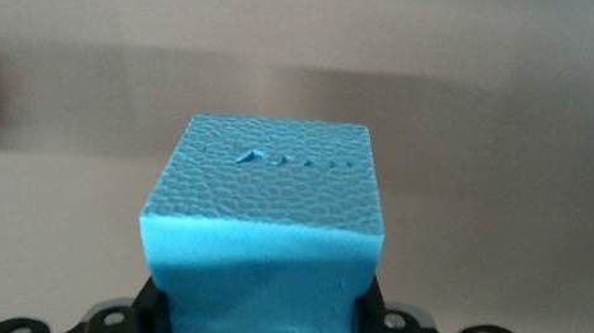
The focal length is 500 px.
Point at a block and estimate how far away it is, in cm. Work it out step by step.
Location: (263, 227)
Edges: (144, 246), (376, 266)
Size in pixels = √((376 − 144)² + (266 − 246)²) = 233 px
True size ≈ 5.8 cm
Depth = focal length × true size / size in pixels = 500 × 5.8 / 233 = 12.4 cm
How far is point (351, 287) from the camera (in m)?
0.127
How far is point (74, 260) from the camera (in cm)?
32.2
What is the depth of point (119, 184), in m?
0.293
